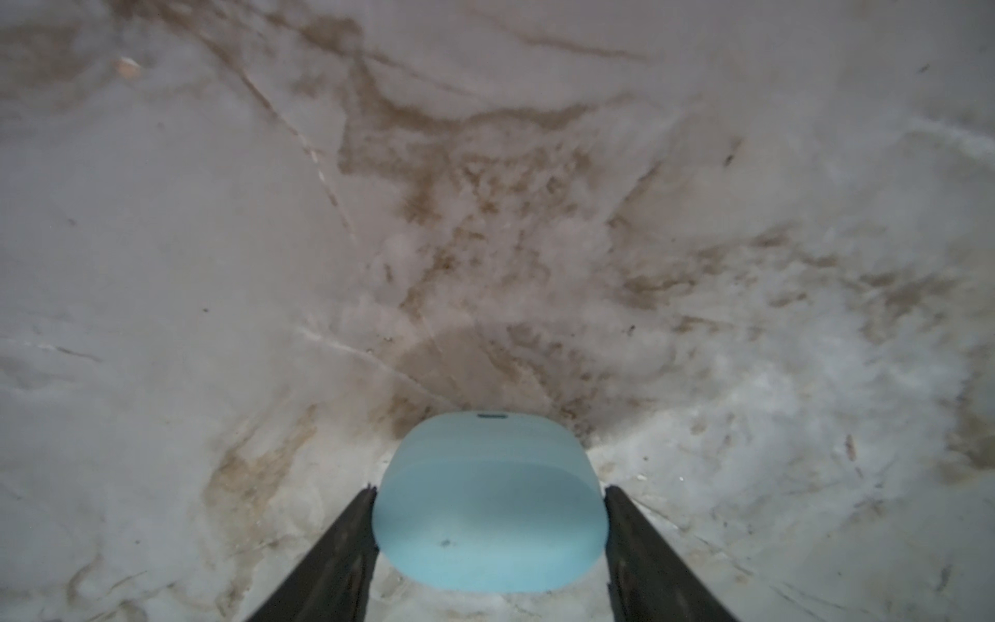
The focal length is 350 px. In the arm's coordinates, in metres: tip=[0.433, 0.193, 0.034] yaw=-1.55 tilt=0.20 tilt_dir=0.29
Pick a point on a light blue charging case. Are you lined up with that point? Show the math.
Light blue charging case: at (488, 508)
Going straight down, the gripper lands at: (492, 507)
Error right in the picture: about -0.001 m
Error up in the picture: about 0.010 m
Picture right, in the arm's axes = (cos(yaw), sin(yaw)) = (cos(-1.55), sin(-1.55)) = (0.021, -1.000)
Picture up, in the arm's axes = (-sin(yaw), cos(yaw)) = (1.000, 0.021)
Move = error right * picture right + error up * picture up = -0.001 * (0.021, -1.000) + 0.010 * (1.000, 0.021) = (0.010, 0.001) m
Target = tip + move = (0.433, 0.193) + (0.010, 0.001) = (0.443, 0.194) m
Distance to move = sqrt(0.010^2 + 0.001^2) = 0.010 m
Lined up (within 0.02 m)? 0.010 < 0.02, so yes
